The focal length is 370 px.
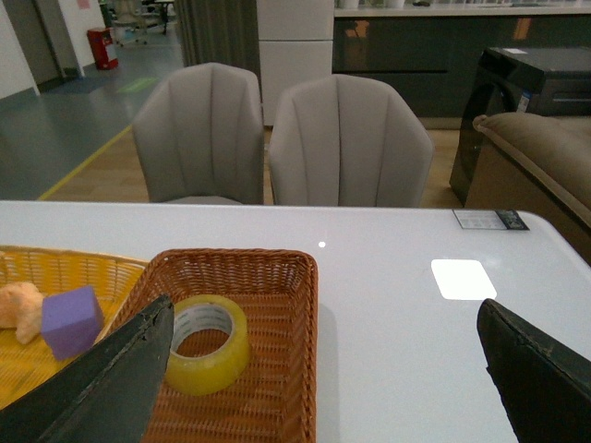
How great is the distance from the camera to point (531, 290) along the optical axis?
1.968 ft

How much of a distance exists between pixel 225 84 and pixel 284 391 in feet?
3.132

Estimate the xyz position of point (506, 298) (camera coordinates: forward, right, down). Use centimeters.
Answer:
(58.5, 33.8, 11.7)

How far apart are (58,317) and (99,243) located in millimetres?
282

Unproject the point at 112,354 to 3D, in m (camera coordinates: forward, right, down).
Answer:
(0.074, -0.037, 0.026)

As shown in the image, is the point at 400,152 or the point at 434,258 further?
the point at 400,152

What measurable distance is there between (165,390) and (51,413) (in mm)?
417

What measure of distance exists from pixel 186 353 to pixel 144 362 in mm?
421

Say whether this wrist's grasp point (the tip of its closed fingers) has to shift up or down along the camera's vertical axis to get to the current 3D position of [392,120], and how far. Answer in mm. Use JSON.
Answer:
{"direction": "up", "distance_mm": 310}

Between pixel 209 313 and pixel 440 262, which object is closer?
pixel 209 313

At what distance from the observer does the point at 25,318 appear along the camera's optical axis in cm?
49.4

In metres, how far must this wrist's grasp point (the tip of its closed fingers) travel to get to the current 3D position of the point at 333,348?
0.416

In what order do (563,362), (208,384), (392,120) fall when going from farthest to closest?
(392,120) > (208,384) > (563,362)

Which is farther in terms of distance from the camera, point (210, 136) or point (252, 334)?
point (210, 136)

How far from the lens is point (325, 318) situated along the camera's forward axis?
532 mm

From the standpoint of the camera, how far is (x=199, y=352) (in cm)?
47.0

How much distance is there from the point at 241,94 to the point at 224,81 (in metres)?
0.071

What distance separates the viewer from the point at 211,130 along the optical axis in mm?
1209

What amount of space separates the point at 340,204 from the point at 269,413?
0.772 meters

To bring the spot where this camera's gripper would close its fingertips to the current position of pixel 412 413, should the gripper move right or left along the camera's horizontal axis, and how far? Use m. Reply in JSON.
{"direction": "right", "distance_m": 0.126}

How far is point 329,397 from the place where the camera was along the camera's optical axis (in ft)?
1.416

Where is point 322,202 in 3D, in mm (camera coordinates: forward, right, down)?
(1102, 80, -70)

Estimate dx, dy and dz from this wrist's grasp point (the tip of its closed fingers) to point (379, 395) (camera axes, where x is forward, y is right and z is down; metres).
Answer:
(0.335, 0.092, 0.180)

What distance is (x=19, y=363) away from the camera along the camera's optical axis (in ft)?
1.523

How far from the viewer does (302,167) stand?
3.430ft

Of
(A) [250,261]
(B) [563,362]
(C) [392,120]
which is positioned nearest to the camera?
(B) [563,362]

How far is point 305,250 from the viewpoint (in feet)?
2.227
